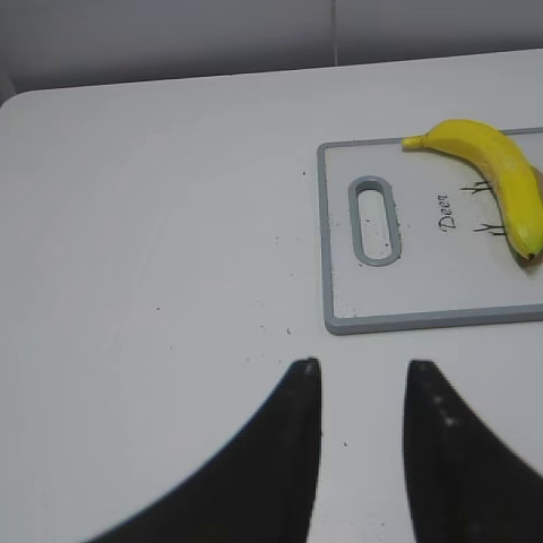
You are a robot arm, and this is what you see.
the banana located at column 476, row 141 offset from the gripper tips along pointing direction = 0.406 m
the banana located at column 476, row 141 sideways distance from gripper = Right by 0.108 m
